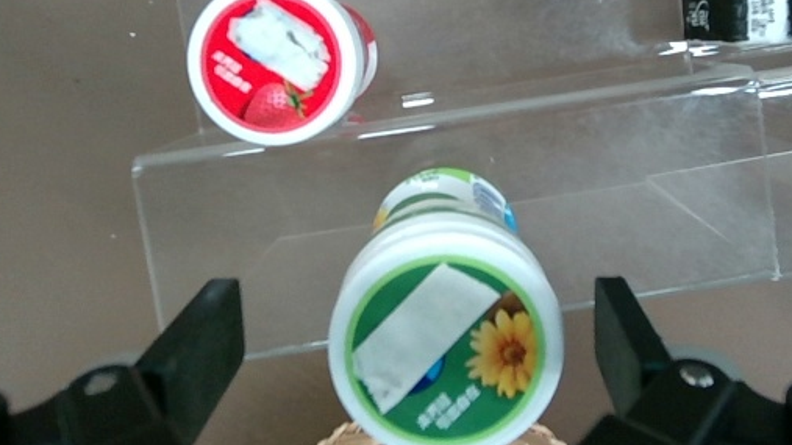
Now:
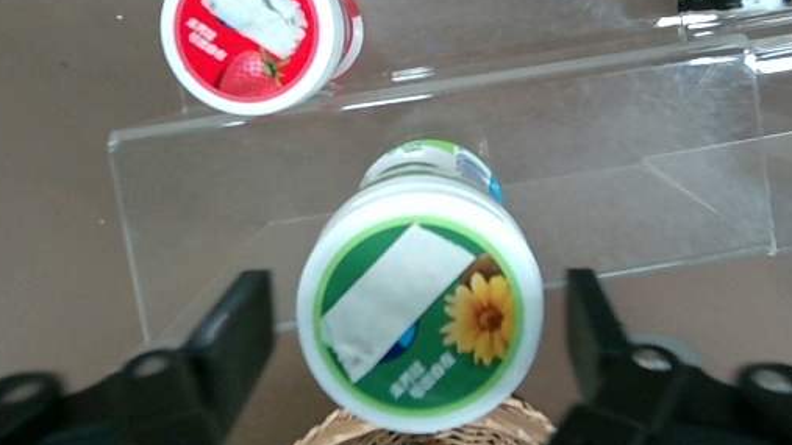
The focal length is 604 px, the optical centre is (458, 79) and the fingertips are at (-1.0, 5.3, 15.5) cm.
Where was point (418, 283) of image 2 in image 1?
[445, 319]
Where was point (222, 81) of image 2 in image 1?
[247, 113]
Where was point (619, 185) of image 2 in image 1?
[628, 211]
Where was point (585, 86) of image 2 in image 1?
[595, 116]
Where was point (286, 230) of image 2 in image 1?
[303, 253]
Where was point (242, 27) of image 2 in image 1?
[267, 60]
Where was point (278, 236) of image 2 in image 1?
[296, 259]
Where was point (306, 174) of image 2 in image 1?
[325, 199]
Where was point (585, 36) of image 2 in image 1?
[593, 61]
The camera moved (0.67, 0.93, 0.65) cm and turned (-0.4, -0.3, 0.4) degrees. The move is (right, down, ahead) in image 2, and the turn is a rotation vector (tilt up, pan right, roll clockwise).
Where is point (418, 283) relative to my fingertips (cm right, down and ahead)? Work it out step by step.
Same point in image 1: (445, 319)
Lens distortion: small
Without the rotation = (445, 319) rotated by (0.4, 0.3, -0.4) degrees = (450, 314)
Shift in x = 450 - 418 = 32 px
Pixels from centre = 450 - 458 = -8 px
Depth = (focal length * move right - pixels from centre * move ahead) / shift = (604 * 0.67 - (-8) * 0.65) / 32 = (404.68 - (-5.2)) / 32 = 409.88 / 32 = 12.8 cm
Right of the camera = (x - centre x) * depth / focal length = (418 - 458) * 12.8 / 604 = -0.8 cm
Down from the camera = (y - centre y) * depth / focal length = (283 - 79) * 12.8 / 604 = 4.3 cm
From the fingertips = (right, down, depth) - fingertips = (-0.8, 4.3, 12.8) - (-1.0, 5.3, 15.5) = (0.2, -1.0, -2.7) cm
Between the fingers? maybe
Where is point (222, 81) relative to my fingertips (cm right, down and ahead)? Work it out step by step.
Same point in image 1: (247, 113)
Lens distortion: small
Without the rotation = (247, 113) rotated by (0.4, 0.3, -0.4) degrees = (251, 110)
Shift in x = 251 - 222 = 29 px
Pixels from centre = 251 - 458 = -207 px
Depth = (focal length * move right - pixels from centre * move ahead) / shift = (604 * 0.67 - (-207) * 0.65) / 29 = (404.68 - (-134.55)) / 29 = 539.23 / 29 = 18.6 cm
Right of the camera = (x - centre x) * depth / focal length = (222 - 458) * 18.6 / 604 = -7.3 cm
Down from the camera = (y - centre y) * depth / focal length = (81 - 79) * 18.6 / 604 = 0.1 cm
From the fingertips = (right, down, depth) - fingertips = (-7.3, 0.1, 18.6) - (-1.0, 5.3, 15.5) = (-6.3, -5.2, 3.1) cm
Between the fingers? no
